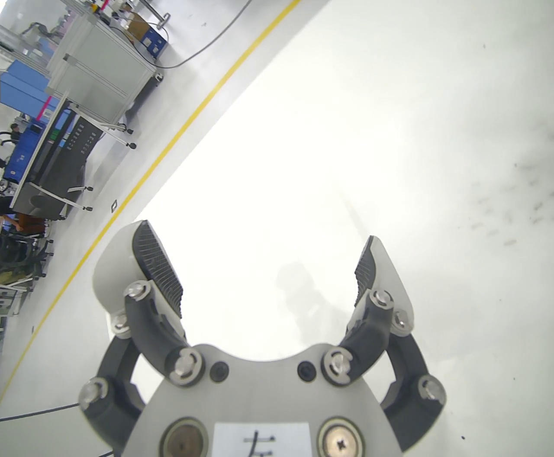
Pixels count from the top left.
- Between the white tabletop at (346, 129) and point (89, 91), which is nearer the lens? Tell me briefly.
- The white tabletop at (346, 129) is closer to the camera.
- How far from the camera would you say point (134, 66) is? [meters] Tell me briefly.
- I'd say 2.23 metres.
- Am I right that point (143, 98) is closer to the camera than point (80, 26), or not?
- no
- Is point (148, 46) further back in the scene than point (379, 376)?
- yes
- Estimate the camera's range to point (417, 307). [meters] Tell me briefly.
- Roughly 0.16 metres from the viewpoint.
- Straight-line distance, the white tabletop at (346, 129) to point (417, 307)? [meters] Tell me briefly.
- Approximately 0.18 metres.
